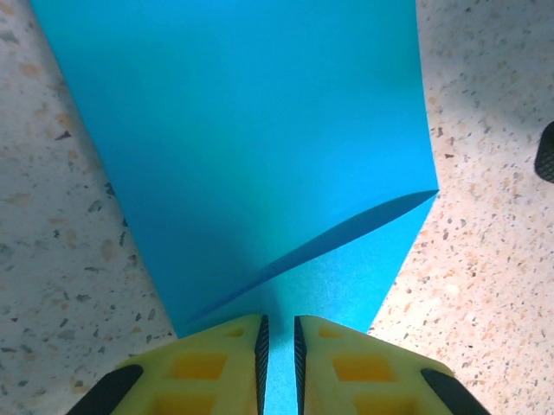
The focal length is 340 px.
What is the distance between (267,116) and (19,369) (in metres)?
0.087

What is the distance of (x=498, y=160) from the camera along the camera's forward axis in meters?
0.132

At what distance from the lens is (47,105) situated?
0.072m

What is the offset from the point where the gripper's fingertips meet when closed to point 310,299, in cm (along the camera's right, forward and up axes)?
(0.9, 1.4, 0.5)

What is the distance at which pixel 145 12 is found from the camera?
0.075 m

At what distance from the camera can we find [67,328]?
8.2 centimetres

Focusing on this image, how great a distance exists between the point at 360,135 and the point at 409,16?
0.129 ft

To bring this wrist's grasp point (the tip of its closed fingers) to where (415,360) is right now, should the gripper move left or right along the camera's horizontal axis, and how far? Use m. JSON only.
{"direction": "right", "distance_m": 0.026}

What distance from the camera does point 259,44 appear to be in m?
0.087

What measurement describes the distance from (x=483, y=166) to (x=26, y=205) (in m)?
0.147

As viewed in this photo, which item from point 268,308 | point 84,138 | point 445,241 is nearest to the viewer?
point 84,138

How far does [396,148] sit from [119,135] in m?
0.083

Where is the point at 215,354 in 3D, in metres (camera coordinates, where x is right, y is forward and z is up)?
(-0.013, 0.069, -0.030)

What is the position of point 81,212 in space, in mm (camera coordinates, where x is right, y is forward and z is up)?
(-46, 78, -1)

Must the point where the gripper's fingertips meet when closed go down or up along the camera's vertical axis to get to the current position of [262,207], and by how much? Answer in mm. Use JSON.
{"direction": "up", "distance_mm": 34}

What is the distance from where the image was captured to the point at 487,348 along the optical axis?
0.156m

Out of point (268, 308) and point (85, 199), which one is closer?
point (85, 199)

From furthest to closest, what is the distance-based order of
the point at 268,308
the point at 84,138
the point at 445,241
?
the point at 445,241 > the point at 268,308 > the point at 84,138

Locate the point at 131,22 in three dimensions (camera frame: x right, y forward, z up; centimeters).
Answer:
(-3.3, 7.4, 4.1)

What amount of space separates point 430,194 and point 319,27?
0.226 feet

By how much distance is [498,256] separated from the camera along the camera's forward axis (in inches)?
5.70

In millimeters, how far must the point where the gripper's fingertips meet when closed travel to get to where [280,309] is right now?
11

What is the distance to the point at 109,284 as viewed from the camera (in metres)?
0.084

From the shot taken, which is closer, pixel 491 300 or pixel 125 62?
pixel 125 62

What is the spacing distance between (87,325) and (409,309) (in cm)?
10.9

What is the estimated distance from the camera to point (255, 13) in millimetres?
85
